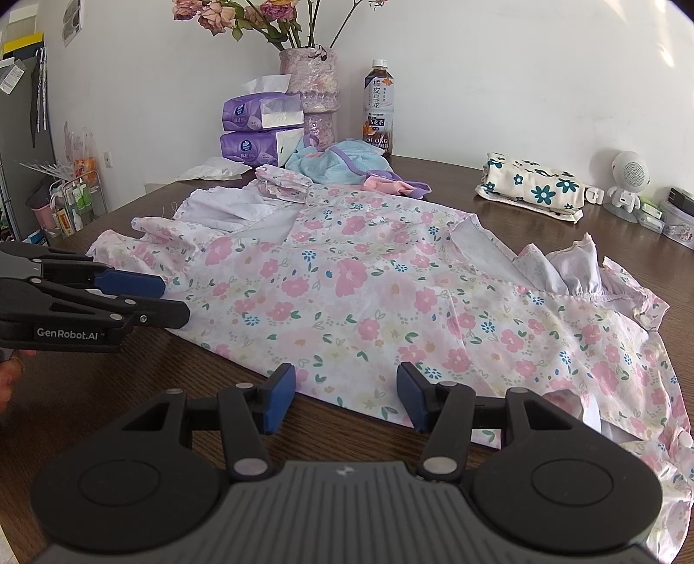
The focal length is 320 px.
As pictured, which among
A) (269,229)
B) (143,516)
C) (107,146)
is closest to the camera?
(143,516)

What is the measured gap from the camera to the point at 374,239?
1.006 feet

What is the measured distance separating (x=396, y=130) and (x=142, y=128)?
3.497ft

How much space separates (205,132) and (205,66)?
229 mm

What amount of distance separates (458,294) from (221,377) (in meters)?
0.17

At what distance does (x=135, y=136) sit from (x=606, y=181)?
1612 millimetres

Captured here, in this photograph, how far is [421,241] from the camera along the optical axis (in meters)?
0.29

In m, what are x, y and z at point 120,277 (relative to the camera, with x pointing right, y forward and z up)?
(-0.165, 0.194, 0.011)

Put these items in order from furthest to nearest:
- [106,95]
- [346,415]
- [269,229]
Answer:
[106,95]
[269,229]
[346,415]

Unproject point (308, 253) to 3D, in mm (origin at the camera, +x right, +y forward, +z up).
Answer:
(-28, 231, 28)

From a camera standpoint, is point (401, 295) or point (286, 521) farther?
point (401, 295)

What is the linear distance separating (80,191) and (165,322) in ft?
5.45

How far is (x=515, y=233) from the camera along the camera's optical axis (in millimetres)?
335

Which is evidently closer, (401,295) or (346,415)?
(346,415)

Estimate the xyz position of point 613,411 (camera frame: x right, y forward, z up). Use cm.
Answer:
(15.7, 13.3, -7.0)

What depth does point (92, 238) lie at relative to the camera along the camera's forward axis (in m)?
0.34

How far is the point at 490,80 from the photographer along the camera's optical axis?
0.50m

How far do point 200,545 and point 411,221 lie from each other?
1.109ft

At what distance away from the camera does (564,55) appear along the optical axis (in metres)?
0.39

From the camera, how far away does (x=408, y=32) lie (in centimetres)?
50.5

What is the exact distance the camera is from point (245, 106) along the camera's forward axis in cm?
49.1

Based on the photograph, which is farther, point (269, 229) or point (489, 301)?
point (269, 229)

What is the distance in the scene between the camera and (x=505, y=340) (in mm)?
192
